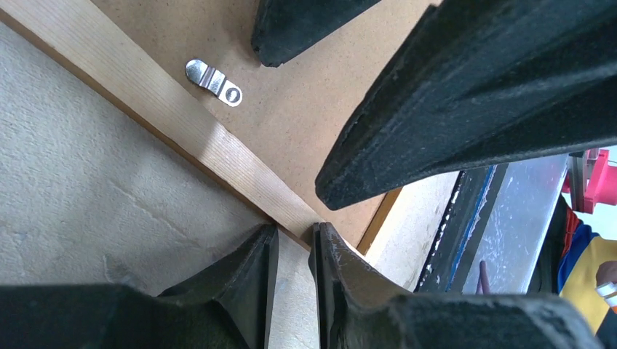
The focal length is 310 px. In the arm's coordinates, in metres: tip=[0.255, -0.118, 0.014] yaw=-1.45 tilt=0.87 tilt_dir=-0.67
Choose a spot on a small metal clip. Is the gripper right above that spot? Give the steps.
Small metal clip: at (204, 75)
Where the gripper would land: (296, 230)
Error right in the image ~ -0.040 m
Error up in the image ~ 0.068 m
Image right, in the arm's axes = (cos(yaw), sin(yaw)) = (cos(-1.45), sin(-1.45)) = (0.121, -0.993)
Image up, in the arm's axes = (-sin(yaw), cos(yaw)) = (0.993, 0.121)
Move = error right * image right + error up * image up = -0.040 * (0.121, -0.993) + 0.068 * (0.993, 0.121) = (0.063, 0.048) m
New position = tip + move = (0.255, -0.118) + (0.063, 0.048) = (0.318, -0.070) m
Length of the move = sqrt(0.063**2 + 0.048**2) = 0.079 m
Lined up (within 0.02 m)? 0.079 >= 0.02, so no
